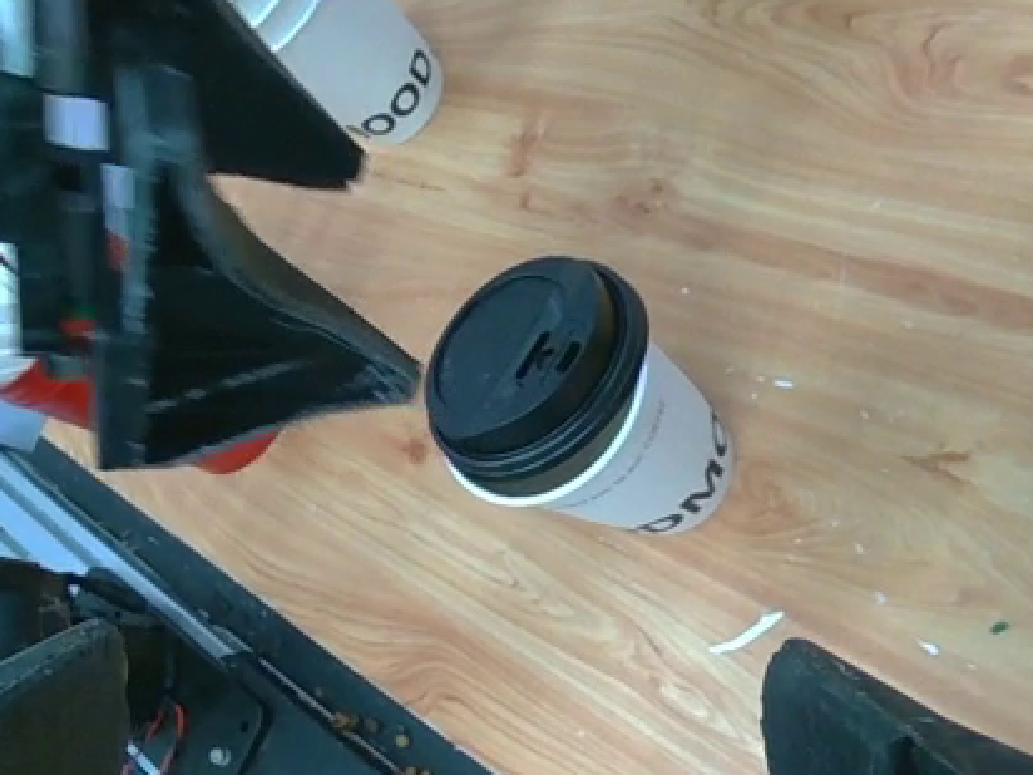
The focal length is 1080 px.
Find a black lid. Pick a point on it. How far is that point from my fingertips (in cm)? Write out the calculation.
Where the fingertips would meet: at (442, 648), depth ≈ 14.9 cm
Black lid: at (537, 362), depth ≈ 37.3 cm
Ahead = object depth - fingertip depth = 37.3 - 14.9 = 22.4 cm
Right of the fingertips ≈ 2.4 cm
Down from the fingertips ≈ -7.2 cm
Total distance = sqrt(ahead^2 + right^2 + down^2) = sqrt(22.4^2 + 2.4^2 + (-7.2)^2) = 23.7 cm
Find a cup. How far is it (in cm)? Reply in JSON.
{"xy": [580, 435], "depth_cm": 35.9}
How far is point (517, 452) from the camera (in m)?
0.370
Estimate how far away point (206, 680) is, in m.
0.612
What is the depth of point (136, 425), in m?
0.247
